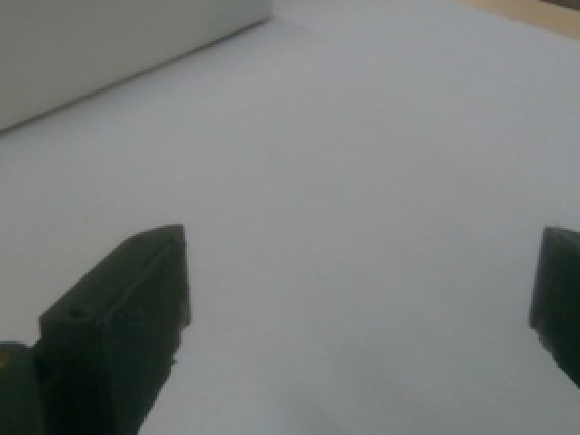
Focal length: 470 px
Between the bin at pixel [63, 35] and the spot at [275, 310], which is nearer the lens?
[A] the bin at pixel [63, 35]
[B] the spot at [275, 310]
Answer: [B] the spot at [275, 310]
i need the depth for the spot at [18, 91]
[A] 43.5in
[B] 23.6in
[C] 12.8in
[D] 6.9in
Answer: [C] 12.8in
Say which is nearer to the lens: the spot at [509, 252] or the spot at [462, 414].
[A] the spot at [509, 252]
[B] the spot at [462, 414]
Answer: [B] the spot at [462, 414]
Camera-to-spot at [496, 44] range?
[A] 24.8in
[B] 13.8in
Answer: [B] 13.8in
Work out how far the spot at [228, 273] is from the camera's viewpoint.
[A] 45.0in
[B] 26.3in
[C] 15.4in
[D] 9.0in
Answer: [D] 9.0in
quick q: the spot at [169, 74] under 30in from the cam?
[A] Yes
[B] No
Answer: [A] Yes
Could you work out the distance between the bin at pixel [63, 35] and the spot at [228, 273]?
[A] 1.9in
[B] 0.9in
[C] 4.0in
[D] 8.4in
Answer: [D] 8.4in
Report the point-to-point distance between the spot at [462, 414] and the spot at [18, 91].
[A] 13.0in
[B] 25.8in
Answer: [A] 13.0in
